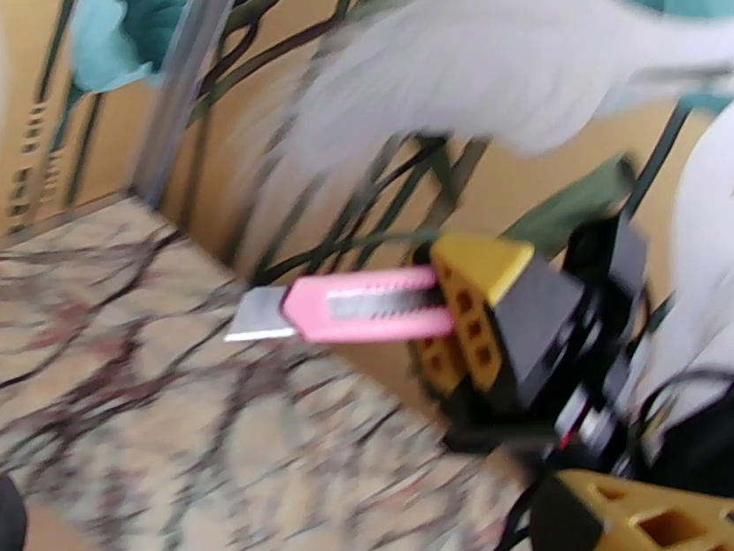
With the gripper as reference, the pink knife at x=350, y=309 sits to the right.
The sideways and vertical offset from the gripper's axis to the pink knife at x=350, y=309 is 37 mm to the right and 47 mm down.
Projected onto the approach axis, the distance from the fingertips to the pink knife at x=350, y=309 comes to 120 mm.
